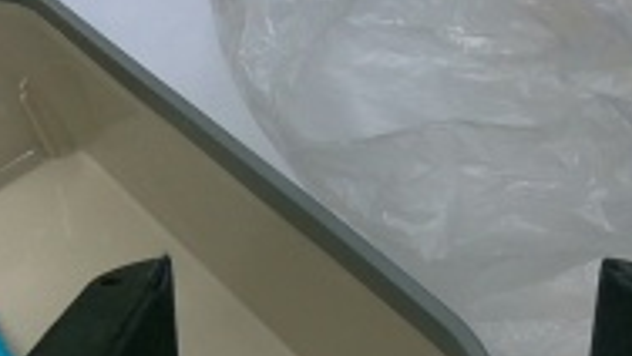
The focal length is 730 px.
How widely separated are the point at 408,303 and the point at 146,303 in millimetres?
95

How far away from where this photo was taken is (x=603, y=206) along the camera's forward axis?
0.931ft

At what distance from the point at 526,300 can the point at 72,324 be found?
0.21m

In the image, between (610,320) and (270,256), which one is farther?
(270,256)

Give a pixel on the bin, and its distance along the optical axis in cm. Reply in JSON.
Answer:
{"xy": [421, 327], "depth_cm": 17.0}

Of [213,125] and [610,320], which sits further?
[213,125]

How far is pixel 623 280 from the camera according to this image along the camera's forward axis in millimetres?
91

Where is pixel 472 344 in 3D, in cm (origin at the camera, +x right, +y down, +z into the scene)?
(3.5, 3.7, 15.8)

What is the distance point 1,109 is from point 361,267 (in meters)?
0.20

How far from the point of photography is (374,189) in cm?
29.8

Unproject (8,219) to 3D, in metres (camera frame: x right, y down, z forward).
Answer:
(-0.130, 0.018, 0.309)

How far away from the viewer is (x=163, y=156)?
0.25m

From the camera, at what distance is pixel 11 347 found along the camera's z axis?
0.27m

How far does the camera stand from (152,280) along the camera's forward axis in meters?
0.09

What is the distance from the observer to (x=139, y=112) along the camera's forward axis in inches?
9.59

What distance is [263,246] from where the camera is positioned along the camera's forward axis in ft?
0.72

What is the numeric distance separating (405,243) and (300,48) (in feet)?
0.29

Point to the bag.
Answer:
(489, 75)
